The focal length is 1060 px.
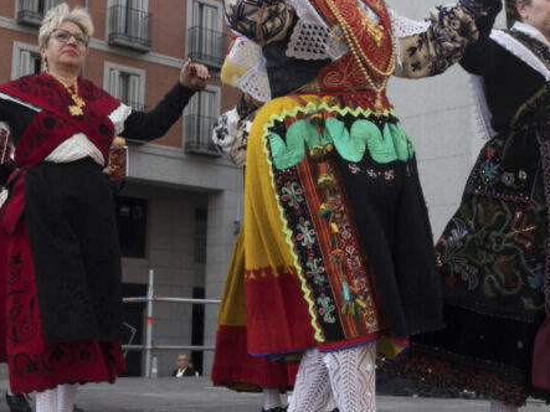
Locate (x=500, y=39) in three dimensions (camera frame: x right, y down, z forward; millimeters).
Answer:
(841, -621, 3909)

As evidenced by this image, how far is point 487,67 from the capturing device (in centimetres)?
388

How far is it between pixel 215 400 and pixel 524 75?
436cm

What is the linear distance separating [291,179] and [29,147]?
65.7 inches

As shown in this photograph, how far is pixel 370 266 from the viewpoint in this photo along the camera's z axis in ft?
10.6

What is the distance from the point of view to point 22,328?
4482mm

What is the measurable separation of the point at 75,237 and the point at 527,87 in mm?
1966

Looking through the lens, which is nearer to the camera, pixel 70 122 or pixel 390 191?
pixel 390 191

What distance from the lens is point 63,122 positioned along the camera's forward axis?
179 inches

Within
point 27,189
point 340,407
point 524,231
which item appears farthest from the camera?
point 27,189

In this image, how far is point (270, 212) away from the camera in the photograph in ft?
11.0

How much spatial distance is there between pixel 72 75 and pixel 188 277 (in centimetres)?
2630

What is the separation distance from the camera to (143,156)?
27.9m

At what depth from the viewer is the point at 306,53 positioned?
336cm

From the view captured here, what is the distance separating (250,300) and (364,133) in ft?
2.11

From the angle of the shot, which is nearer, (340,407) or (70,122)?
(340,407)

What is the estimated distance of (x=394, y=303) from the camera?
10.6ft

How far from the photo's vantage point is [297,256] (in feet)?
10.7

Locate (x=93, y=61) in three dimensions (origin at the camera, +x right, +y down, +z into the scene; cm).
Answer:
(-475, -380, 2780)

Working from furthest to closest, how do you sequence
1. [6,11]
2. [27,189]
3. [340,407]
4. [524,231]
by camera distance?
1. [6,11]
2. [27,189]
3. [524,231]
4. [340,407]

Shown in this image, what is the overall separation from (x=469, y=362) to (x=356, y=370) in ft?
2.63

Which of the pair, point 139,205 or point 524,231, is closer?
point 524,231

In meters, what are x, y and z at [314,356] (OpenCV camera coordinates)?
(0.13, 0.48, 3.43)
